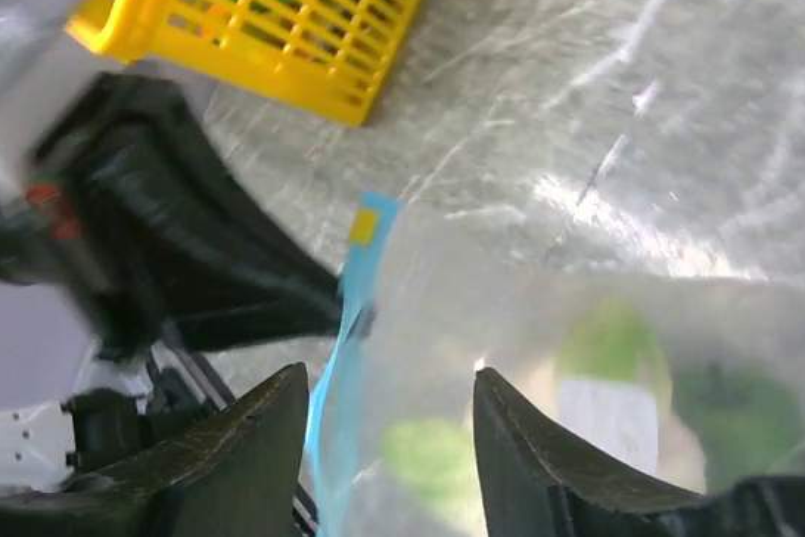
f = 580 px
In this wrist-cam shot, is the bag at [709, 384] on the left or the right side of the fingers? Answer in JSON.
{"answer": "right"}
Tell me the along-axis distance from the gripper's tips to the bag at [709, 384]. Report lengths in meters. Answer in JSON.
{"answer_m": 0.103}
